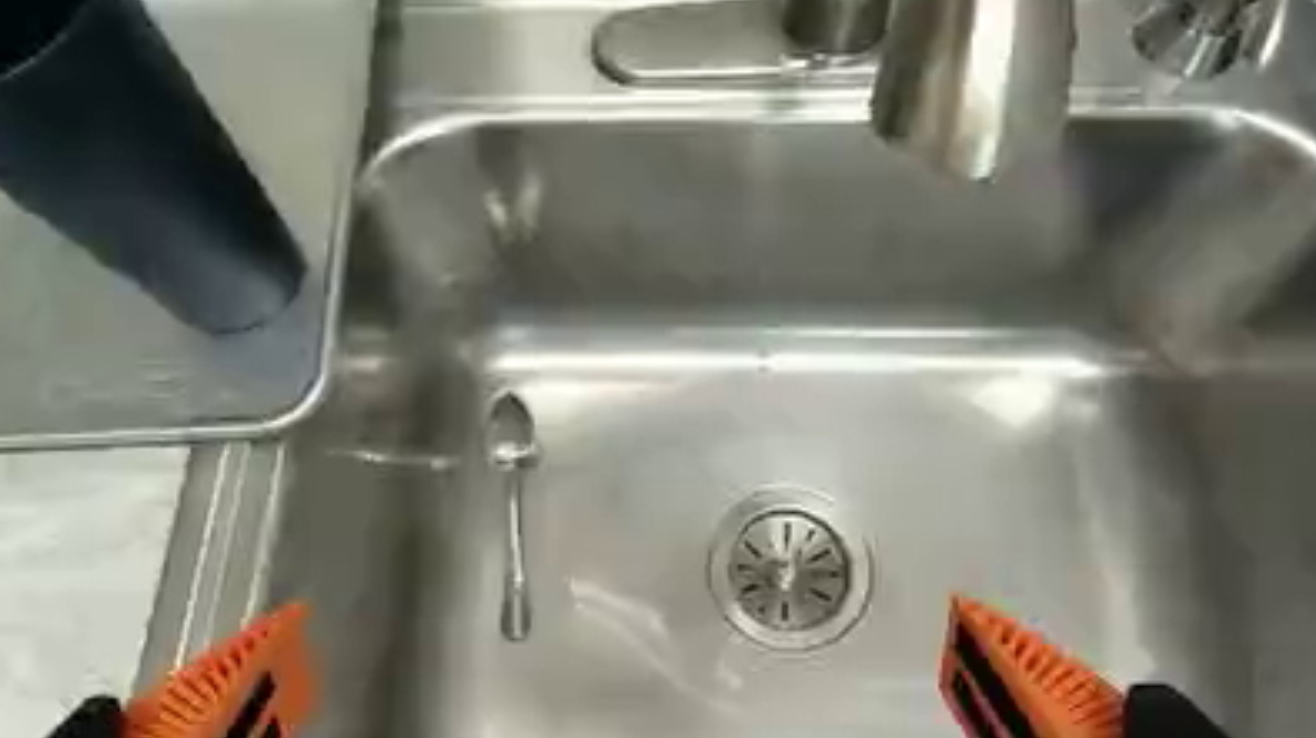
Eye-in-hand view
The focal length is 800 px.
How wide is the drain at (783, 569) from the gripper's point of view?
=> 4.2 inches
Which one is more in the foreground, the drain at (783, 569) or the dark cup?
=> the dark cup
